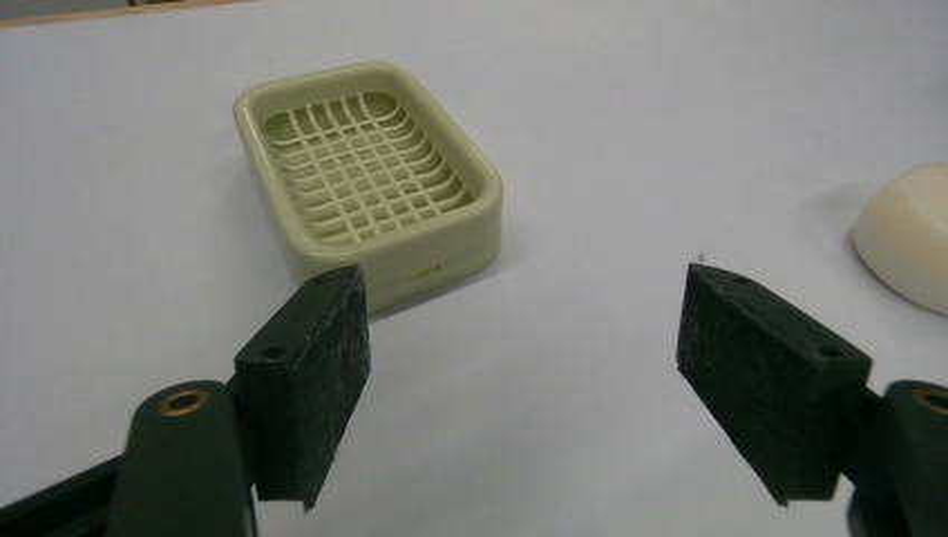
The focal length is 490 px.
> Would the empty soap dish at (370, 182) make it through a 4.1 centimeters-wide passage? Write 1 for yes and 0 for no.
0
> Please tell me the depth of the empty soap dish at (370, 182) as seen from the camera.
21.0 centimeters
